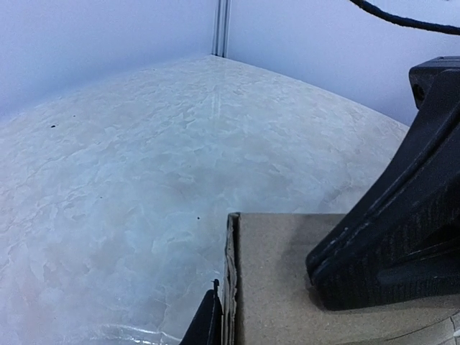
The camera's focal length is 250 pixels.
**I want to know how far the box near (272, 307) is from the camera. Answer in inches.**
Roughly 2.4 in.

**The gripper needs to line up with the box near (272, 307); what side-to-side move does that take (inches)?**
That's 0.4 in to the right.

